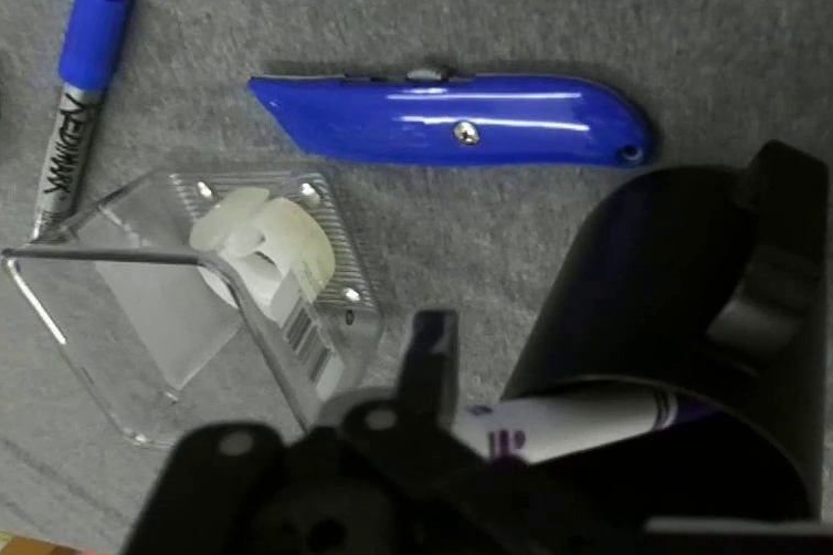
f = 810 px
The blue box cutter seen at (453, 119): how wide, in cm?
=> 3.1
If I drew a straight line from the black cup seen at (641, 288) to the blue box cutter seen at (453, 119), how long would it be, in cm?
=> 9.2
